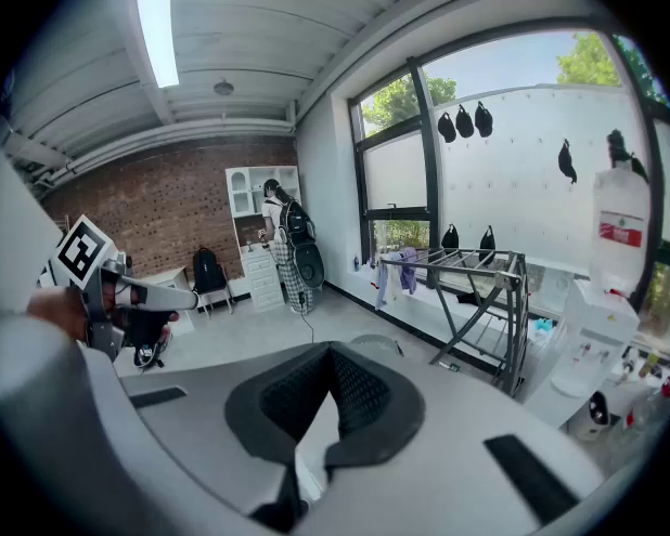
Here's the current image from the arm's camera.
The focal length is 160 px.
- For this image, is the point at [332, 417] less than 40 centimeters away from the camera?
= no
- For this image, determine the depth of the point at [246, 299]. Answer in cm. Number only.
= 236.6
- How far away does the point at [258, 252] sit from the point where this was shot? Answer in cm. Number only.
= 195.6
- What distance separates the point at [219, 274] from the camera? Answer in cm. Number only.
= 192.2
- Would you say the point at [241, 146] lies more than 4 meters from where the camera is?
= no
